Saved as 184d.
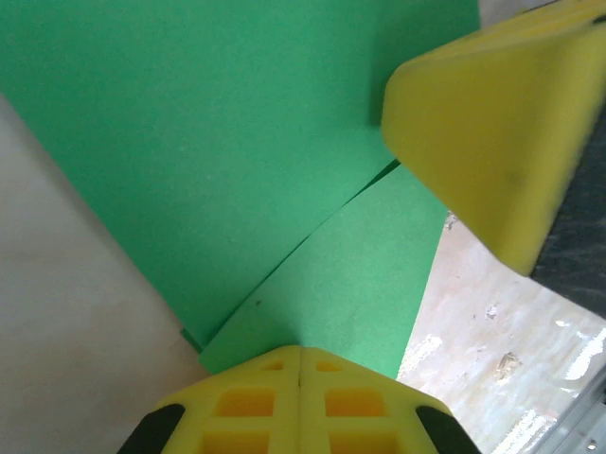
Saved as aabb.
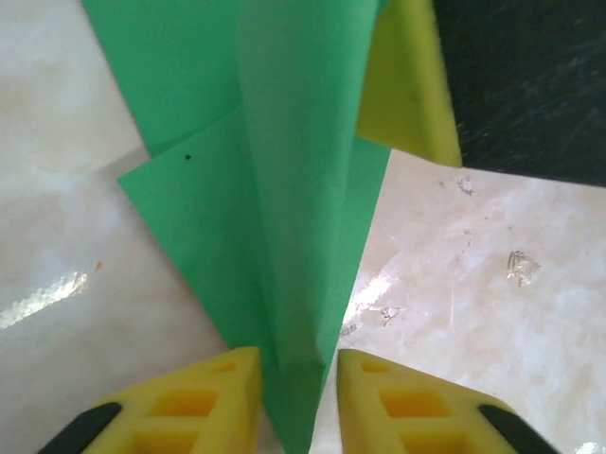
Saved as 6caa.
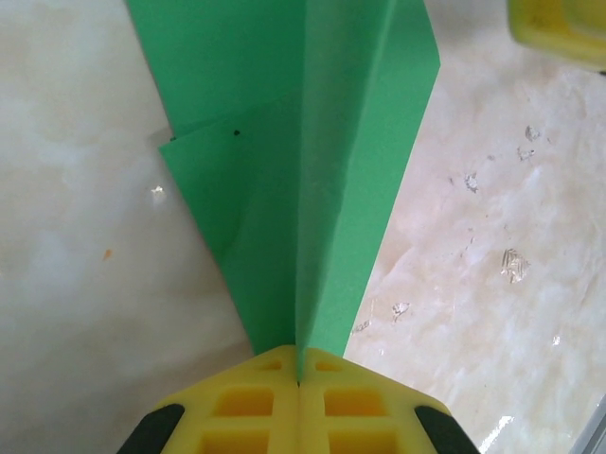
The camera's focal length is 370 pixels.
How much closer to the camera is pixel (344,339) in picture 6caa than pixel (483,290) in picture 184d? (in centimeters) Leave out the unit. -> 2.4
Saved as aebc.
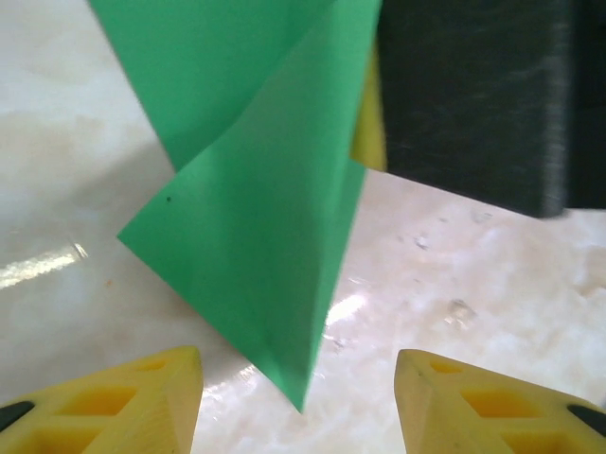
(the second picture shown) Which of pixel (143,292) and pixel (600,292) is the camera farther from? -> pixel (600,292)
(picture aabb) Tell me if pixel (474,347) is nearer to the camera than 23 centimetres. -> Yes
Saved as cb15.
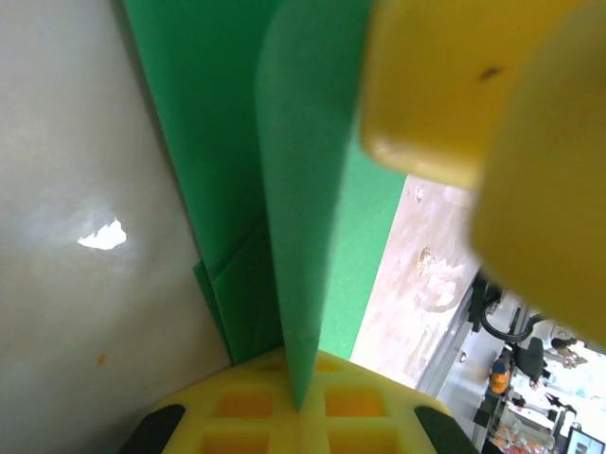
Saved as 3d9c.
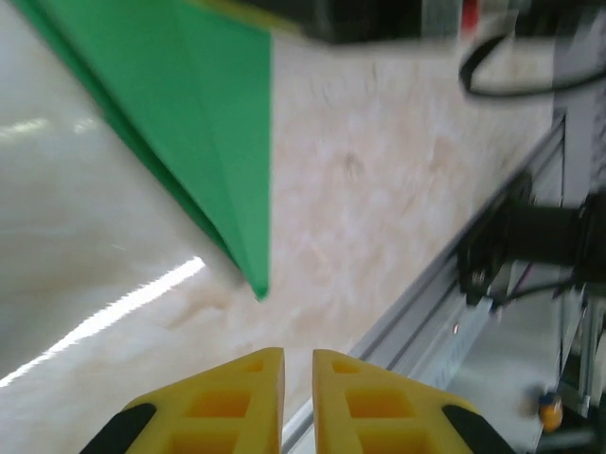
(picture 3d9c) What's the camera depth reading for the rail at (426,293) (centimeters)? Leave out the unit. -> 28.9
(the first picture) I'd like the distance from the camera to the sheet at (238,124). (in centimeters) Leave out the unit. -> 6.6
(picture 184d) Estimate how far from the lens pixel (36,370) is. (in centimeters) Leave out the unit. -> 6.1
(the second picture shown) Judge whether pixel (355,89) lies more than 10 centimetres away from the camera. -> No
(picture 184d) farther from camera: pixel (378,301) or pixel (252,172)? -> pixel (378,301)
